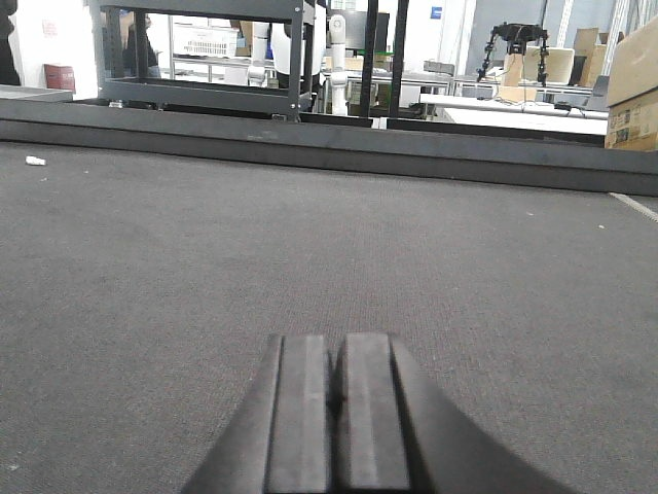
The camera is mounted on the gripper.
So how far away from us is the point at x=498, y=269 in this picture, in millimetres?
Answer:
It's about 574mm away.
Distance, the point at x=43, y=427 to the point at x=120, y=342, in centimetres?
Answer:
The distance is about 9.6cm.
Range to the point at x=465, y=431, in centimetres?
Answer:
It's roughly 8.0cm from the lens.
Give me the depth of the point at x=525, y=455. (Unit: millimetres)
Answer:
317mm.
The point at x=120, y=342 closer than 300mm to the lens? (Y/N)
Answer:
N
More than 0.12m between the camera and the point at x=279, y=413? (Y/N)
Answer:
N
